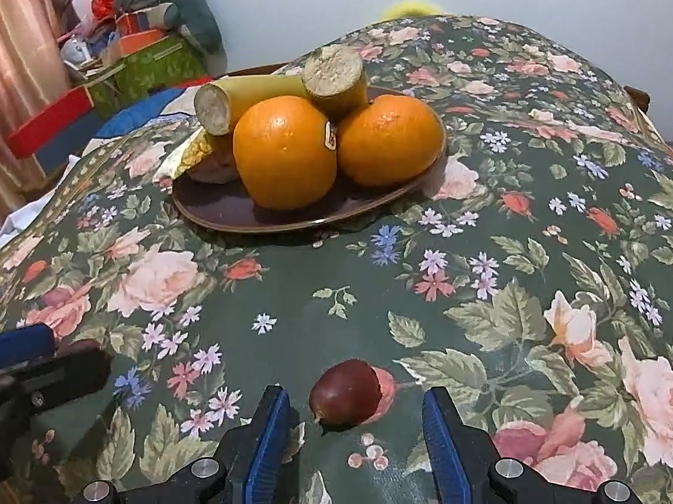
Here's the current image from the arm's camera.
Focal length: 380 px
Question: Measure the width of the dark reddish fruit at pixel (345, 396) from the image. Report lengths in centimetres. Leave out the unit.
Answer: 2.6

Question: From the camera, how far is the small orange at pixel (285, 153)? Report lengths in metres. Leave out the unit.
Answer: 0.171

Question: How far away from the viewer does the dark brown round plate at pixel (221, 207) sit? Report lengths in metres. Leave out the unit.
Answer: 0.225

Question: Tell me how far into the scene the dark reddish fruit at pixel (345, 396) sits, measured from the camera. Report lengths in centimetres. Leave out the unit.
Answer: 12.4

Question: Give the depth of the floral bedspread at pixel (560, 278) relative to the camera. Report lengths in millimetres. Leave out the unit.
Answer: 154

